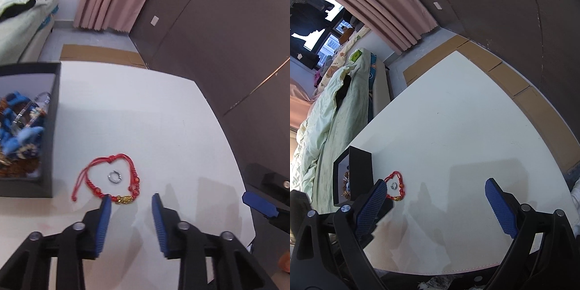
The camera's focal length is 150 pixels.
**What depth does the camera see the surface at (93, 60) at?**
926 millimeters

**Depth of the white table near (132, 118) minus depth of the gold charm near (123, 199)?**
58 millimeters

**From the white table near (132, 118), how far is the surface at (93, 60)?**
996 millimeters

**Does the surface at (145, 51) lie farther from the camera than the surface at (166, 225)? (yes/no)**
yes

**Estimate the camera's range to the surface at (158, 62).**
1008 millimeters

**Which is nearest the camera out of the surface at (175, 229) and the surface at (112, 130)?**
the surface at (175, 229)

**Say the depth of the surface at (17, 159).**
90 millimeters

